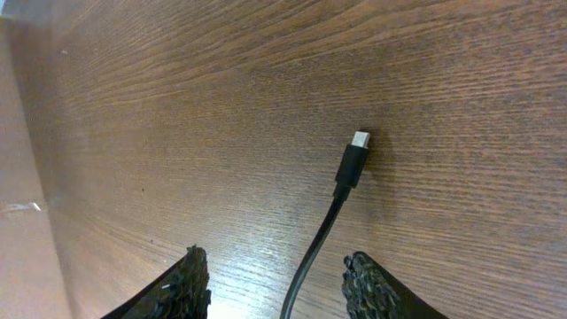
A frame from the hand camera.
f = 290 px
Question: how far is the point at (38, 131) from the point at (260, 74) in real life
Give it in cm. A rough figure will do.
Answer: 64cm.

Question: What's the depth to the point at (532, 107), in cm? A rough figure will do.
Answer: 9cm.

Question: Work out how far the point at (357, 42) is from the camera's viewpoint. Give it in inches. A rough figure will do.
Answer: 5in.

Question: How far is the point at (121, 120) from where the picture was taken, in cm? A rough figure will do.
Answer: 31cm.

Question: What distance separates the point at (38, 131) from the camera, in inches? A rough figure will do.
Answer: 23in.

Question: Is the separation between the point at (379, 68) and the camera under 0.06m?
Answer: Nope.

